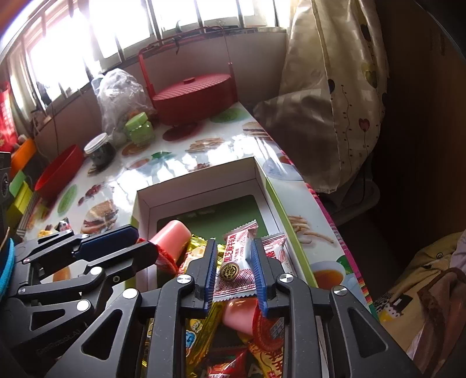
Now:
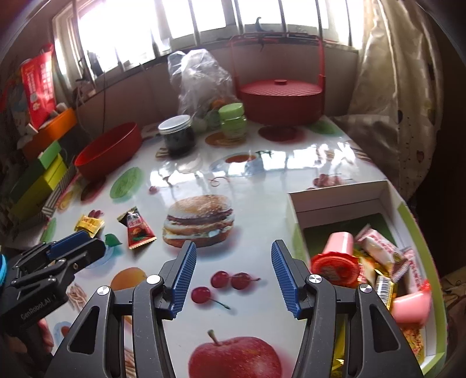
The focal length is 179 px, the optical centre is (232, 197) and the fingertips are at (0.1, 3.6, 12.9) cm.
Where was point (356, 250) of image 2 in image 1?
[202, 239]
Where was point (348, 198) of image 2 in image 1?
[210, 183]
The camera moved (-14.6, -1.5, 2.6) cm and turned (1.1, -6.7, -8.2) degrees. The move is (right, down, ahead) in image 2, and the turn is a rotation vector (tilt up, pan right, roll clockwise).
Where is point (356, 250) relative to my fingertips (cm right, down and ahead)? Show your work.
In image 1: (202, 239)
Lens distortion: too large to triangulate
Depth ~ 15.5 cm
Right of the camera ~ 13.5 cm
Down from the camera ~ 5.7 cm
Offset = (right, down, depth) - fingertips = (13.5, 5.7, 15.5) - (0.1, 3.6, 12.9) = (13.4, 2.1, 2.6) cm
Would the fingertips close on that exact spot? no
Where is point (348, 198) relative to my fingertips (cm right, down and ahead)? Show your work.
In image 1: (210, 183)
Lens distortion: too large to triangulate
Depth ~ 18.4 cm
Right of the camera ~ 14.0 cm
Down from the camera ~ 0.1 cm
Offset = (right, down, depth) - fingertips = (14.0, 0.1, 18.4) - (0.1, 3.6, 12.9) = (13.9, -3.5, 5.5) cm
Would the fingertips close on that exact spot? no
